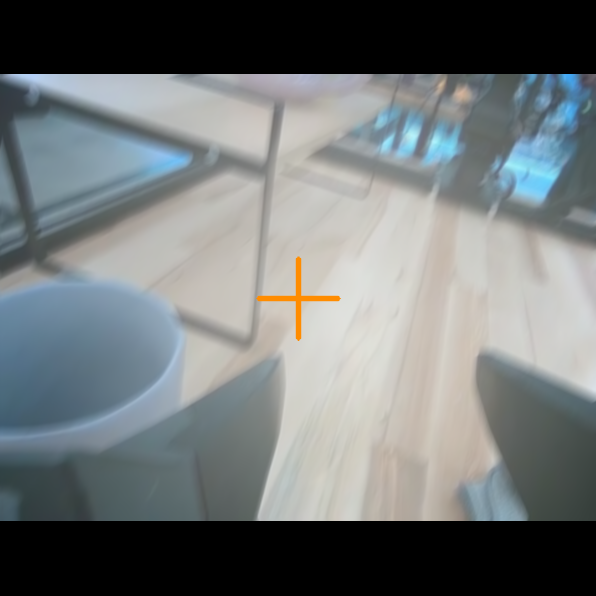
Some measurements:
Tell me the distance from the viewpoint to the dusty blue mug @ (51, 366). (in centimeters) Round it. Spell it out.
Twenty-one centimetres
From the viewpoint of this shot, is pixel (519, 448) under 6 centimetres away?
No
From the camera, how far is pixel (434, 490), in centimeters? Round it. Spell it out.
Twenty-five centimetres
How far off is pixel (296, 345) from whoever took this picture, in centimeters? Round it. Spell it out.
Thirty-three centimetres
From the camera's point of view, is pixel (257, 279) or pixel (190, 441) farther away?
Pixel (257, 279)
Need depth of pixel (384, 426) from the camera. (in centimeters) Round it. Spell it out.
Twenty-eight centimetres
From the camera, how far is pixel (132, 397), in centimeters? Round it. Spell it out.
Twenty-three centimetres
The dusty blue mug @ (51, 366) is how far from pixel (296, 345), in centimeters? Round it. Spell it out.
Seventeen centimetres
